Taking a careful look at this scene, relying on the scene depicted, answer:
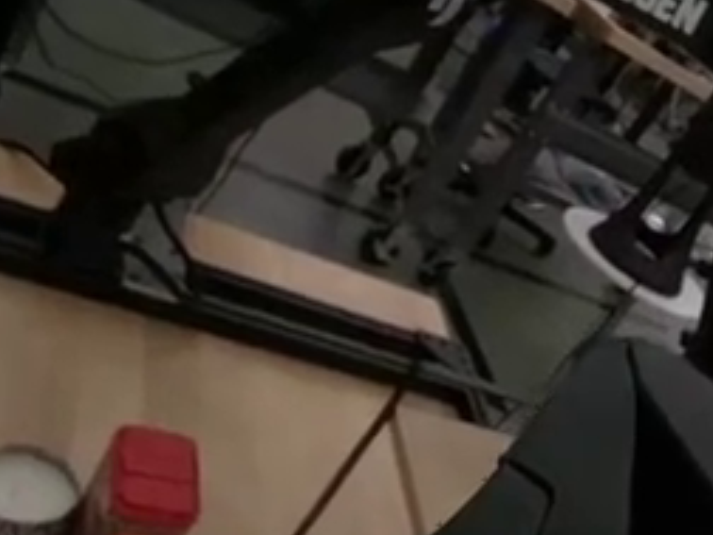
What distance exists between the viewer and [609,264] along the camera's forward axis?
6.306ft

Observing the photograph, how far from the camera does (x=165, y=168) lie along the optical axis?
2.330ft

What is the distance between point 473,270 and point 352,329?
2363 mm

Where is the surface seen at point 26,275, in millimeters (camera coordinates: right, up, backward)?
(-246, -5, -768)

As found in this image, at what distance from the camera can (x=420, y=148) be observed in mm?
3031

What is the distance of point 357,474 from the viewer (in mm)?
757

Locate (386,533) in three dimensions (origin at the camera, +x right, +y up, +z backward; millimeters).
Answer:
(25, -202, -716)

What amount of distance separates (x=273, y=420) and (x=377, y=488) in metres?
0.100

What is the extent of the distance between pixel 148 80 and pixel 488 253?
130.9cm

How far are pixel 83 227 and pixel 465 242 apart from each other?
2319mm

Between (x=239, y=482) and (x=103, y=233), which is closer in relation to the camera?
(x=239, y=482)

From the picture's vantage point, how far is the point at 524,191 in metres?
2.948

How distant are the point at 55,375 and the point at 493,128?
2.432 meters

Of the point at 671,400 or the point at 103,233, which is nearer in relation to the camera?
the point at 671,400

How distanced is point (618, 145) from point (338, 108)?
1.387 meters

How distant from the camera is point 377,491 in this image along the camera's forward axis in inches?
29.59

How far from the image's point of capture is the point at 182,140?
69.8 cm

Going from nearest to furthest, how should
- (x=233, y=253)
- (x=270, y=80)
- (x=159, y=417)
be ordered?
(x=270, y=80)
(x=159, y=417)
(x=233, y=253)

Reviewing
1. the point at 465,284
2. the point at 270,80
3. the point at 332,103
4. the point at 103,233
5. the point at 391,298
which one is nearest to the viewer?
the point at 270,80

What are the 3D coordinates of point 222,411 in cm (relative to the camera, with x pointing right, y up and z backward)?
(-9.8, -11.0, -74.5)

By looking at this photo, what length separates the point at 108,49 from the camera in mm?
2958

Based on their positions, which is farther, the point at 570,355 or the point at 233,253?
the point at 570,355

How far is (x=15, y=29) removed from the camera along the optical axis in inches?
45.46
